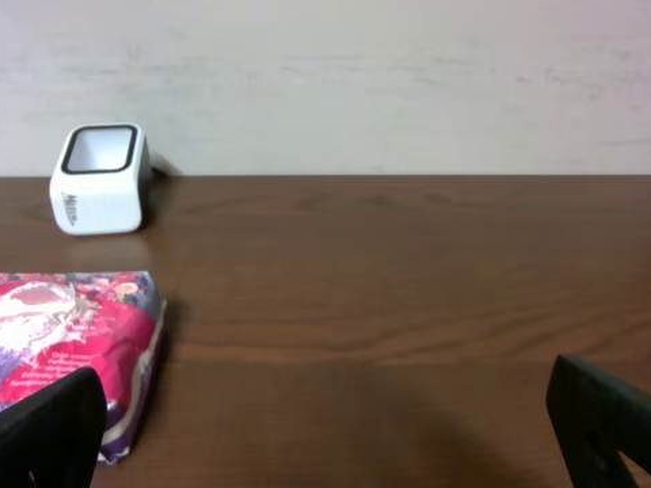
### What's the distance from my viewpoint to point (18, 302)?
Close to 27.1 centimeters.

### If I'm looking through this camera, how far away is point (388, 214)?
51.8 centimeters.

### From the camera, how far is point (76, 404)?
Looks like 8.2 centimeters.

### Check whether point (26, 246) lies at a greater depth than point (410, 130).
no

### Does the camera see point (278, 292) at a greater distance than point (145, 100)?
no

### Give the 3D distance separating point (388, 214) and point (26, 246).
It's about 39.3 centimeters.

